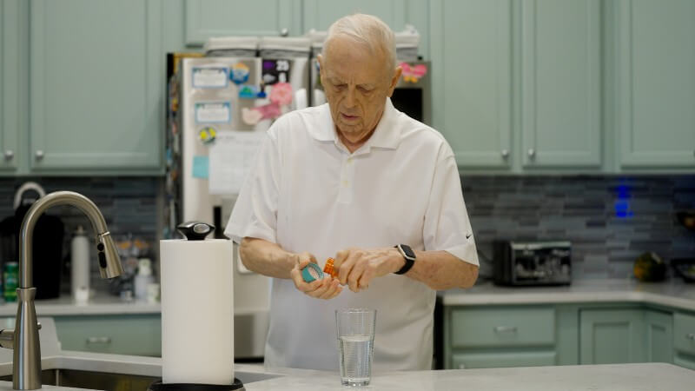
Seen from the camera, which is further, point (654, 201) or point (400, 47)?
point (654, 201)

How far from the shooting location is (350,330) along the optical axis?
4.84 feet

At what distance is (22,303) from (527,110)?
2616 millimetres

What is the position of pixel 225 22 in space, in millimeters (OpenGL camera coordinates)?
(-485, 688, -3570)

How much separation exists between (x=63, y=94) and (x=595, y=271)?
2.46 meters

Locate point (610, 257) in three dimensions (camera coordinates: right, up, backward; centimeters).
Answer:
(122, -29, -417)

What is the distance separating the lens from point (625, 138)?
3764 millimetres

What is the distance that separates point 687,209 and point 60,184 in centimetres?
286

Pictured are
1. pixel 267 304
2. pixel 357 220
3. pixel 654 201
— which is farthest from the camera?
pixel 654 201

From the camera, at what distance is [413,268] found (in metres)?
1.82

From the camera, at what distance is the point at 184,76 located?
10.6ft

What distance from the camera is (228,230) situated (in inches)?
78.4

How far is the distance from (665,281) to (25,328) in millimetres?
3170

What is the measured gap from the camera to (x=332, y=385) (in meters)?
1.51

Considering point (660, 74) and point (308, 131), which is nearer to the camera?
point (308, 131)

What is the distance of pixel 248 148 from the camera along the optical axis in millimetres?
3242

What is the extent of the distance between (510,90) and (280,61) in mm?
1033

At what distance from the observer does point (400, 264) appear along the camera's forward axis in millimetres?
1778

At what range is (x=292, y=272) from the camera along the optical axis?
1.68 meters

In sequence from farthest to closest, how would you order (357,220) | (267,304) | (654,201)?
(654,201) → (267,304) → (357,220)

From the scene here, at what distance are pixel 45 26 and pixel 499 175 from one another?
1984mm

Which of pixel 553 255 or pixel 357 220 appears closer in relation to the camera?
pixel 357 220

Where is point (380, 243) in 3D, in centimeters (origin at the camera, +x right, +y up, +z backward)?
(7, -11, -199)
